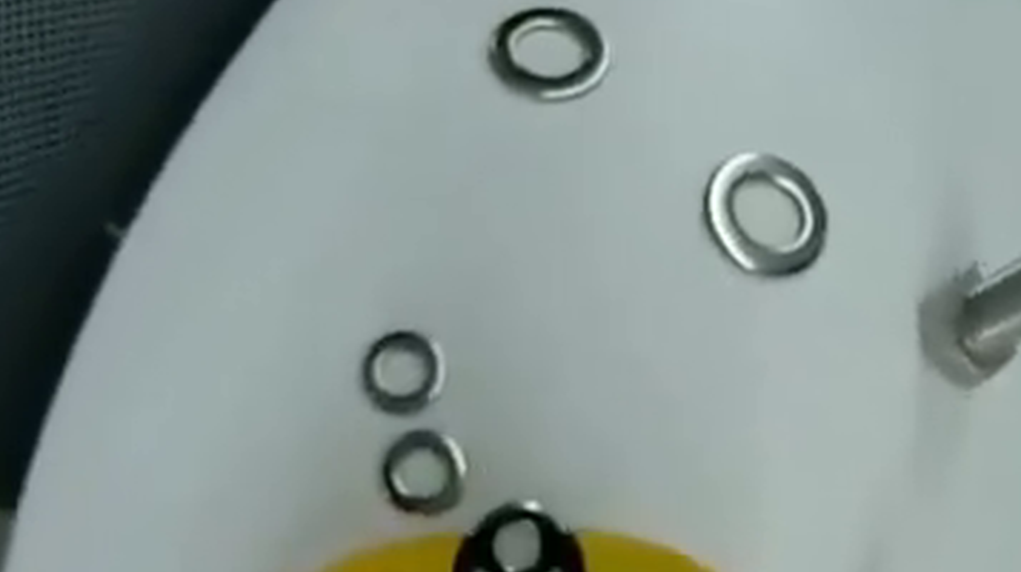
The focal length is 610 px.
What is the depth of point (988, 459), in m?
0.123
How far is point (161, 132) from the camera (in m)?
0.190
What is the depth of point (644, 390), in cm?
13.5
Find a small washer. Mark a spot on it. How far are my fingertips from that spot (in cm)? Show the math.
Where the fingertips would meet: pixel (512, 550), depth ≈ 12.5 cm
Small washer: pixel (421, 441), depth ≈ 13.2 cm
Forward = object depth - fingertip depth = 13.2 - 12.5 = 0.7 cm
Right of the fingertips ≈ -2.0 cm
Down from the fingertips ≈ -2.4 cm
Distance = √(forward² + right² + down²) = √(0.7² + (-2.0)² + (-2.4)²) = 3.2 cm
